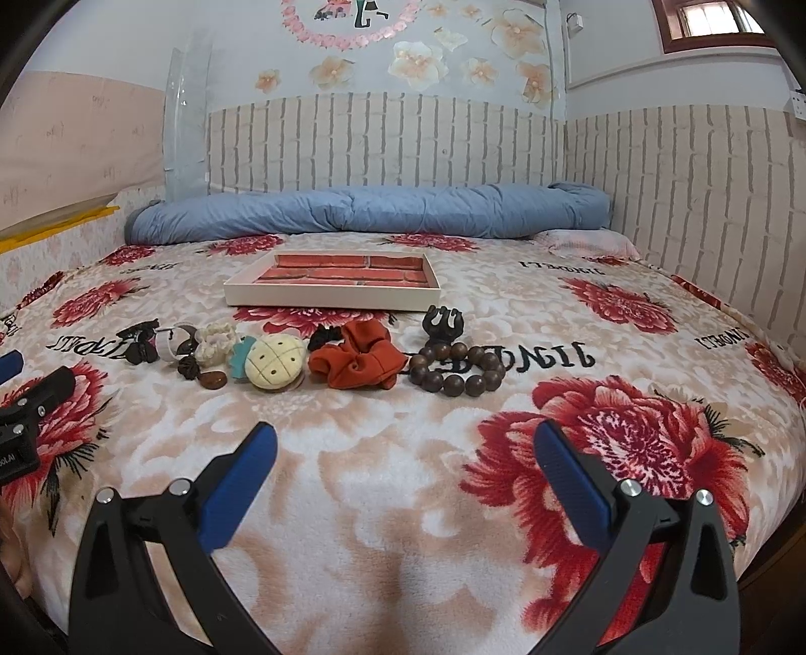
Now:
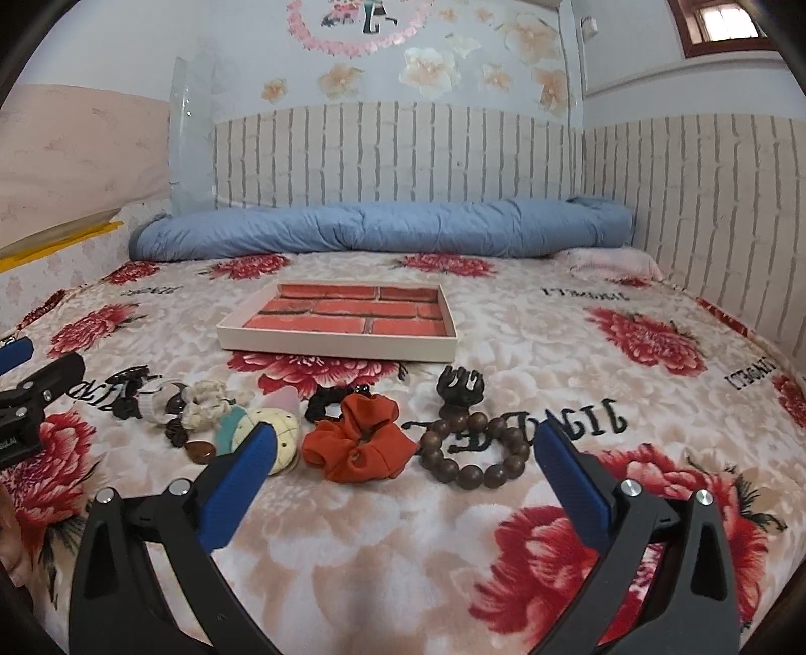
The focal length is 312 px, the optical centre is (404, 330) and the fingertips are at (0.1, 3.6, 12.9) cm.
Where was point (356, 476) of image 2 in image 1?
[356, 380]
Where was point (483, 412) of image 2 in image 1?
[463, 343]
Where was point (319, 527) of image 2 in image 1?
[324, 421]
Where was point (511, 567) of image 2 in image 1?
[494, 452]
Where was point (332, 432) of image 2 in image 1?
[334, 348]
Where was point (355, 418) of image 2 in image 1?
[354, 338]
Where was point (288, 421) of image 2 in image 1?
[296, 341]
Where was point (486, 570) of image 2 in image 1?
[472, 453]
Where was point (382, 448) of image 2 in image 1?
[379, 356]
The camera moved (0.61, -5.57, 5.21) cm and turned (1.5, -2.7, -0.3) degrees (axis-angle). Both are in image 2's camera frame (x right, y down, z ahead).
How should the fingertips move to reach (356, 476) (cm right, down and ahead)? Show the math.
Match in image 1: (356, 380)
Lens distortion: too large to triangulate
Estimated depth ≈ 20.0 cm
Right of the camera ≈ -3.3 cm
Down from the camera ≈ 10.2 cm
Offset = (right, down, depth) − fingertips = (-3.3, 10.2, 20.0) − (0.1, 3.6, 12.9) = (-3.4, 6.6, 7.1) cm
Is that point where the fingertips would close? no
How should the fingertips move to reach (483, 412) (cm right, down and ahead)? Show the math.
Match in image 1: (463, 343)
Lens distortion: too large to triangulate
Estimated depth ≈ 28.5 cm
Right of the camera ≈ 7.6 cm
Down from the camera ≈ 7.9 cm
Offset = (right, down, depth) − fingertips = (7.6, 7.9, 28.5) − (0.1, 3.6, 12.9) = (7.5, 4.3, 15.6) cm
Is that point where the fingertips would close? no
